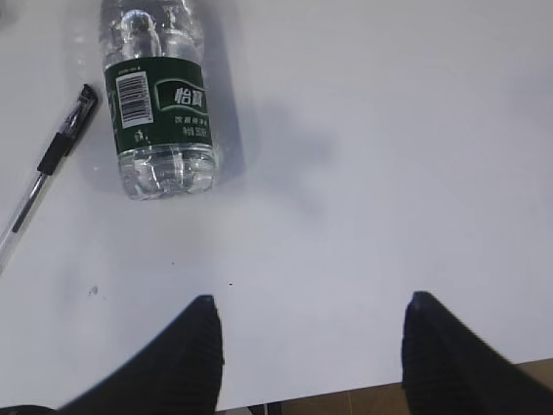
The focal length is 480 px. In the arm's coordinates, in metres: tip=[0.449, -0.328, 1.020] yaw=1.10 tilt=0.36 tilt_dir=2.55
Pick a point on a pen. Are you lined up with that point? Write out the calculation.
Pen: at (83, 110)
Where the gripper would land: (288, 220)
Error right in the image ≈ -0.143 m
Error up in the image ≈ 0.079 m
Image right, in the arm's axes = (cos(yaw), sin(yaw)) = (cos(1.10), sin(1.10)) = (0.454, 0.891)
Image up, in the arm's axes = (-sin(yaw), cos(yaw)) = (-0.891, 0.454)
Move = error right × image right + error up × image up = -0.143 × (0.454, 0.891) + 0.079 × (-0.891, 0.454) = (-0.135, -0.092) m
Goal = tip + move = (0.449, -0.328) + (-0.135, -0.092) = (0.314, -0.420) m
Distance to move = √((-0.135)² + (-0.092)²) = 0.163 m
Lined up (within 0.02 m)? 0.163 ≥ 0.02, so no
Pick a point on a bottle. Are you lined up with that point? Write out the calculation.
Bottle: at (150, 30)
Where the gripper would land: (288, 220)
Error right in the image ≈ -0.085 m
Error up in the image ≈ 0.122 m
Image right, in the arm's axes = (cos(yaw), sin(yaw)) = (cos(1.10), sin(1.10)) = (0.454, 0.891)
Image up, in the arm's axes = (-sin(yaw), cos(yaw)) = (-0.891, 0.454)
Move = error right × image right + error up × image up = -0.085 × (0.454, 0.891) + 0.122 × (-0.891, 0.454) = (-0.147, -0.020) m
Goal = tip + move = (0.449, -0.328) + (-0.147, -0.020) = (0.302, -0.348) m
Distance to move = √((-0.147)² + (-0.020)²) = 0.148 m
Lined up (within 0.02 m)? 0.148 ≥ 0.02, so no
